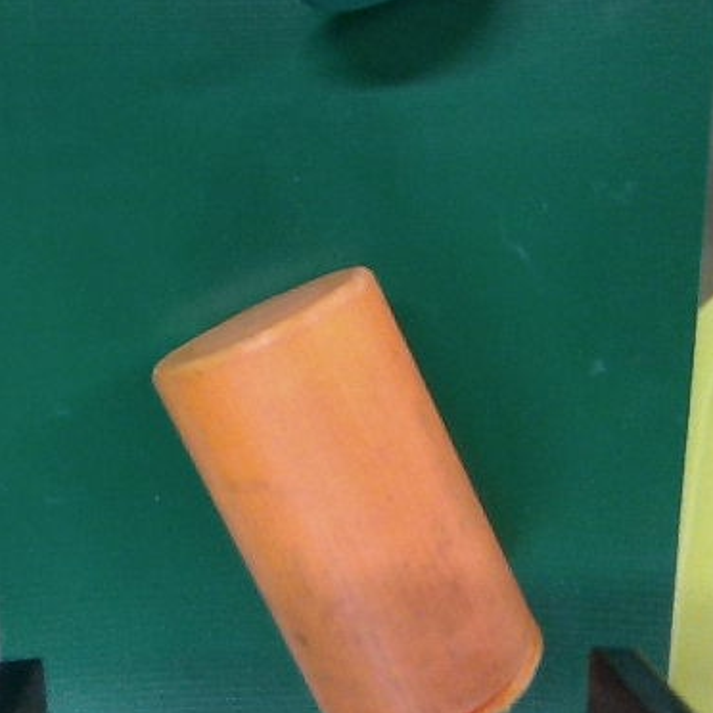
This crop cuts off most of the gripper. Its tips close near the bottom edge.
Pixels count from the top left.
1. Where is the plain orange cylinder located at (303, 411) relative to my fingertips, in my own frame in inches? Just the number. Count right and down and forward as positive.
[-0.1, -2.0, -0.3]
